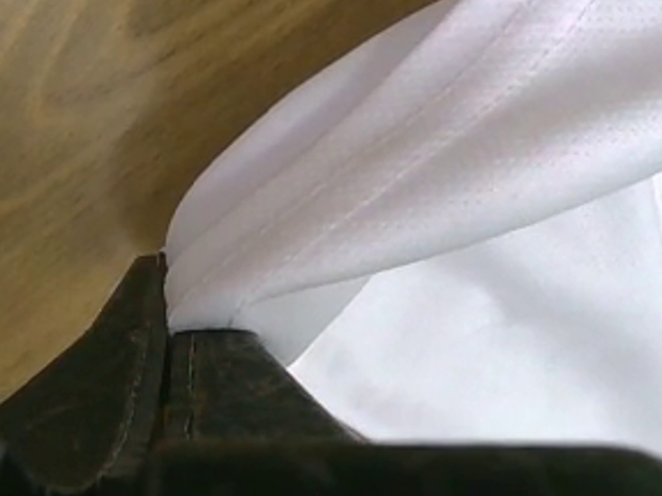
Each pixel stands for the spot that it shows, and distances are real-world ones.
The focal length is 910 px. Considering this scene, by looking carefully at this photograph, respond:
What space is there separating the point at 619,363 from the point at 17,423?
184 mm

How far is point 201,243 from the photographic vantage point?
0.142 metres

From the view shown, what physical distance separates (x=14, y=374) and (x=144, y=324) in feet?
0.408

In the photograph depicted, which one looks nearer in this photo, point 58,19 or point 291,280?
point 291,280

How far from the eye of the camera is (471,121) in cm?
15.1

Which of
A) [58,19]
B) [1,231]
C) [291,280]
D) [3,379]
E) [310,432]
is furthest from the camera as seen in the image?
[3,379]

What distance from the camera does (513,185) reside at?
0.146 meters

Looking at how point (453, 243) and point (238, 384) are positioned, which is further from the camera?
point (453, 243)

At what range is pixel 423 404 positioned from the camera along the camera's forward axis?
0.237 m

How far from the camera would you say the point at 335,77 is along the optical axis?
0.551 feet

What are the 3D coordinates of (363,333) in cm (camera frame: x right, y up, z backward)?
(0.7, -2.0, -21.8)

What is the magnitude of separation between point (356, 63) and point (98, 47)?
52 millimetres

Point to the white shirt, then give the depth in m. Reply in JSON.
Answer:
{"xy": [628, 70], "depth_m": 0.155}

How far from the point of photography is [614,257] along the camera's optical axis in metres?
0.214

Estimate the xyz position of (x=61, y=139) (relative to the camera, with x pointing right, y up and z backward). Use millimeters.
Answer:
(-57, 23, -185)

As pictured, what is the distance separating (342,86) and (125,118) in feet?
0.160

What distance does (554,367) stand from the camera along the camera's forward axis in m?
0.235

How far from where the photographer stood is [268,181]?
15.4 centimetres
